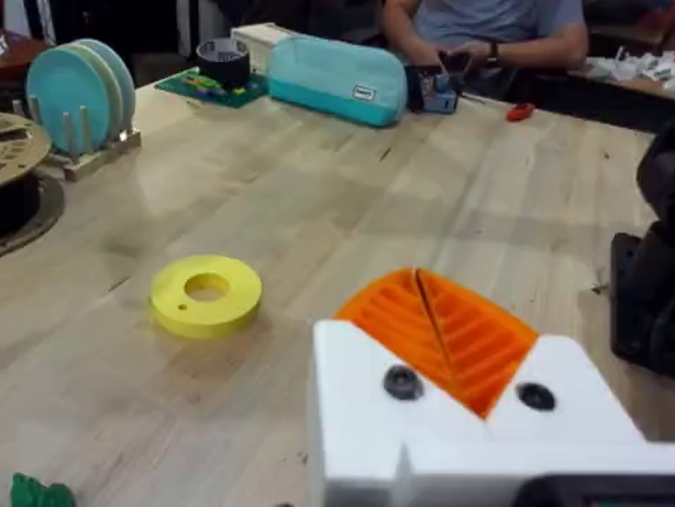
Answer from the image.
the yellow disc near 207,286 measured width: 3 in
